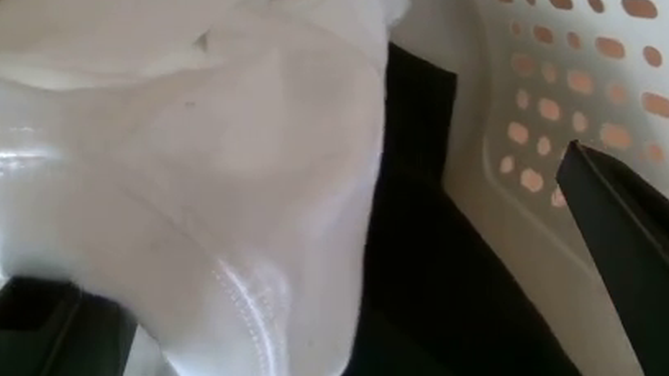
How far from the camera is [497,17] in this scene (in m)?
0.449

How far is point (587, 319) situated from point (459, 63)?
24.2cm

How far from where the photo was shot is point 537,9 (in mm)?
411

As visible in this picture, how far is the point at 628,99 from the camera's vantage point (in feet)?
1.258

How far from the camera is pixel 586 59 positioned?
40.2 cm

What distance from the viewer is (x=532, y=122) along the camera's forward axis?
464 millimetres

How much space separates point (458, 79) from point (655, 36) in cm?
17.4

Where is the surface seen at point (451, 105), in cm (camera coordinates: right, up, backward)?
(10.8, 7.6, -49.4)

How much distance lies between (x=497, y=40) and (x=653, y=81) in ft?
0.459

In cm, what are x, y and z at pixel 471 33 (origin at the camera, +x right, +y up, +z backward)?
(12.1, 13.6, -47.2)

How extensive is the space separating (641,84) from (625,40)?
0.033 metres

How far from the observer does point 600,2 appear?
0.357 metres

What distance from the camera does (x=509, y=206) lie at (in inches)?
18.03

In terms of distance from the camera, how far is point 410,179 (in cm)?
44.0

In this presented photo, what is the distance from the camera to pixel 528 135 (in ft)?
1.531

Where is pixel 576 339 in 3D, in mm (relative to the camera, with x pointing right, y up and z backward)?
(160, -100, -354)

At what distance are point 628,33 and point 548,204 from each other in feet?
0.458

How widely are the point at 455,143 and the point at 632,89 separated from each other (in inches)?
6.30
